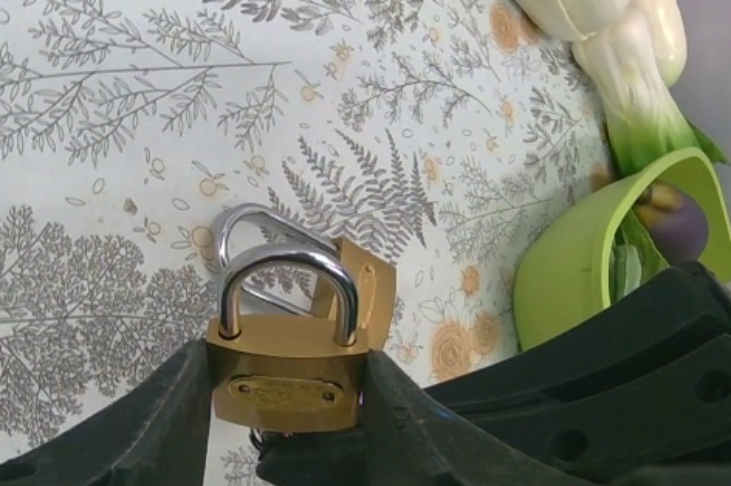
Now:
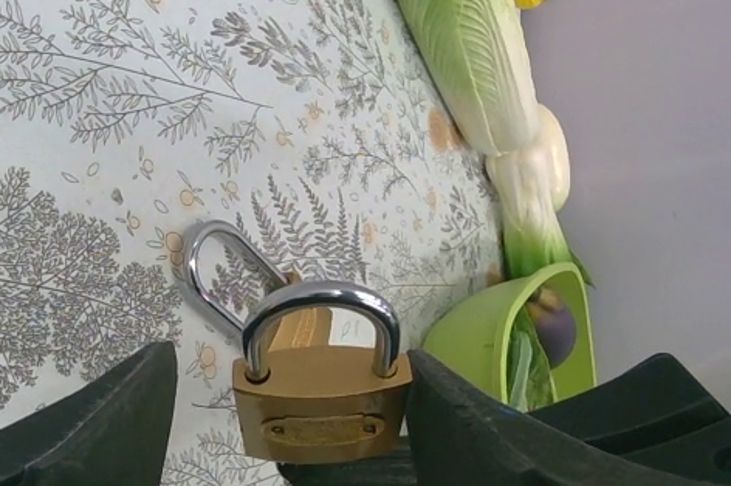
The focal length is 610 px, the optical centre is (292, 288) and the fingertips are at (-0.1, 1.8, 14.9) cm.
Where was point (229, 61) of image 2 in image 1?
[230, 25]
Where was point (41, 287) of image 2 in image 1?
[67, 317]
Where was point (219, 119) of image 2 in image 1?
[229, 93]
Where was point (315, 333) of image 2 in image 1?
[377, 296]
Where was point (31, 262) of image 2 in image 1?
[53, 295]
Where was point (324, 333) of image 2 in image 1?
[387, 291]
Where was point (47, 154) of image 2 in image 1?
[46, 184]
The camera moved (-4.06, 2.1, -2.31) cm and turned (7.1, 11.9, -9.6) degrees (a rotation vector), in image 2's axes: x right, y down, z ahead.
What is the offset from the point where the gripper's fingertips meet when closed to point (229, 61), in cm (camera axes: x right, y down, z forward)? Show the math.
Match in image 1: (230, 25)
Lens distortion: small
Corrected for the turn = (230, 25) rotated by (-7.1, -11.9, 9.6) degrees = (143, 86)
Parallax in x = 143 − 229 = -86 px
Pixels from centre = 143 − 292 = -149 px
Depth = (focal length × move right − pixels from centre × move ahead) ÷ parallax = (610 × (-4.06) − (-149) × (-2.31)) ÷ (-86) = (-2476.6 − 344.19) ÷ (-86) = -2820.79 ÷ (-86) = 32.8 cm
Right of the camera = (x − centre x) × depth ÷ focal length = (229 − 292) × 32.8 ÷ 610 = -3.4 cm
Down from the camera = (y − centre y) × depth ÷ focal length = (61 − 288) × 32.8 ÷ 610 = -12.2 cm
From the fingertips = (right, down, depth) − fingertips = (-3.4, -12.2, 32.8) − (-0.1, 1.8, 14.9) = (-3.3, -14.0, 17.9) cm
If I closed now, would that point be between the fingertips? no
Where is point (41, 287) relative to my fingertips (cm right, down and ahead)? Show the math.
Match in image 1: (67, 317)
Lens distortion: small
Corrected for the turn = (67, 317) rotated by (-7.1, -11.9, 9.6) degrees = (-103, 347)
Parallax in x = -103 − 41 = -144 px
Pixels from centre = -103 − 292 = -395 px
Depth = (focal length × move right − pixels from centre × move ahead) ÷ parallax = (610 × (-4.06) − (-395) × (-2.31)) ÷ (-144) = (-2476.6 − 912.45) ÷ (-144) = -3389.05 ÷ (-144) = 23.5 cm
Right of the camera = (x − centre x) × depth ÷ focal length = (41 − 292) × 23.5 ÷ 610 = -9.7 cm
Down from the camera = (y − centre y) × depth ÷ focal length = (287 − 288) × 23.5 ÷ 610 = 0.0 cm
From the fingertips = (right, down, depth) − fingertips = (-9.7, 0.0, 23.5) − (-0.1, 1.8, 14.9) = (-9.6, -1.8, 8.6) cm
If I closed now, would that point be between the fingertips? no
